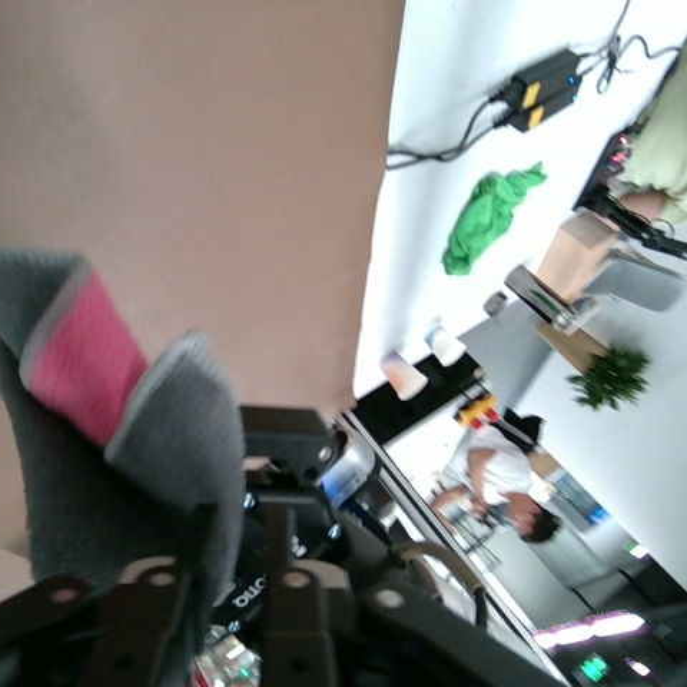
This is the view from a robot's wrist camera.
**Which direction and how far sideways to align the fingertips with the cloth located at (103, 387)?**
Left 0.043 m.

**How far ahead of the fingertips, in the direction they point, is the cloth located at (103, 387)?**
0.010 m.

